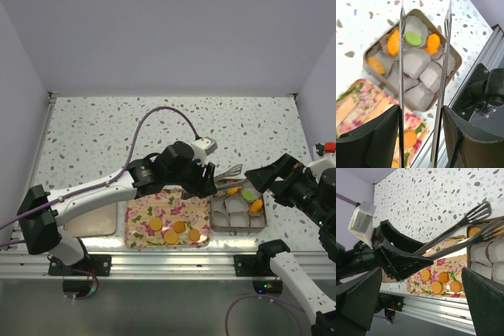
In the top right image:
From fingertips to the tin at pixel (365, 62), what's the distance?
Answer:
I estimate 171 millimeters.
